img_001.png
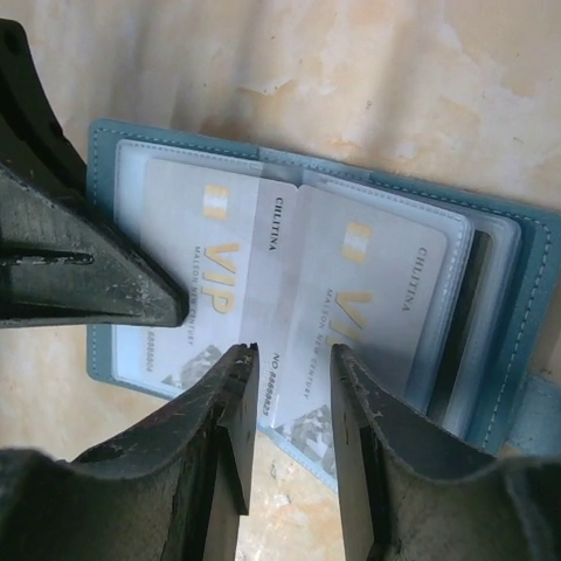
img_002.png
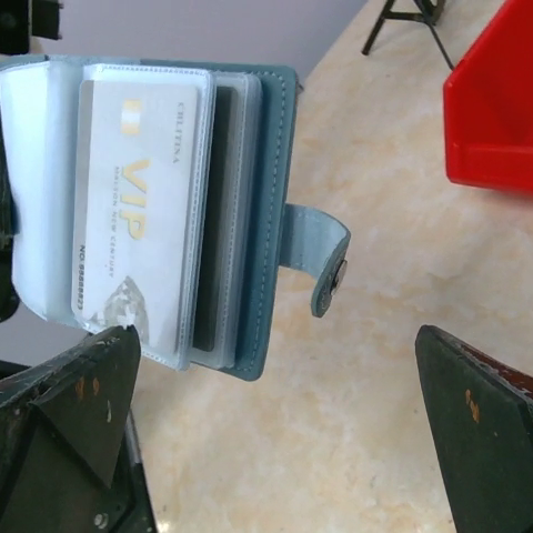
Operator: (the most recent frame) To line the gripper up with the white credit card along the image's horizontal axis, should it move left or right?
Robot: left
